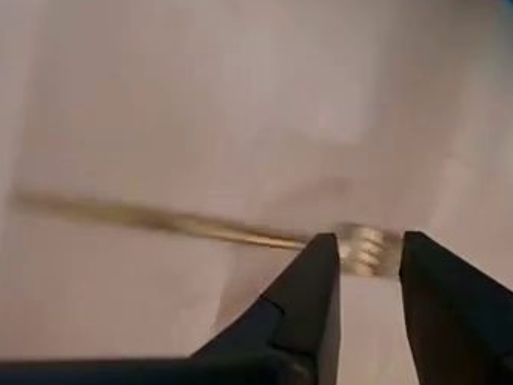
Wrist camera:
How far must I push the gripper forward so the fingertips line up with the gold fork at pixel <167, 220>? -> 10.5 cm
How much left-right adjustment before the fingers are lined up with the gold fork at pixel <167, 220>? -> Left: 7.6 cm
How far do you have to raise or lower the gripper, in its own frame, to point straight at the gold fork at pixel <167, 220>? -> Down: 3.7 cm
